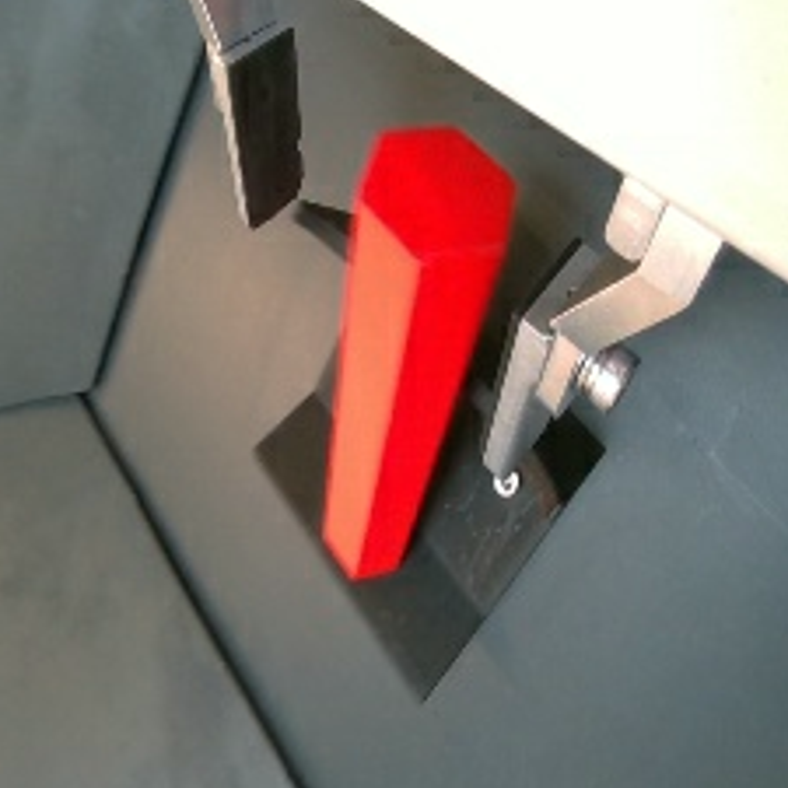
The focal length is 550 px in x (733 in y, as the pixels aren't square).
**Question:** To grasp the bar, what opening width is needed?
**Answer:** 3.6 cm

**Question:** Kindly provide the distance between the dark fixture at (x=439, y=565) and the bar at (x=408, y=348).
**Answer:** 13.2 cm

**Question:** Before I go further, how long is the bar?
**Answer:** 15.1 cm

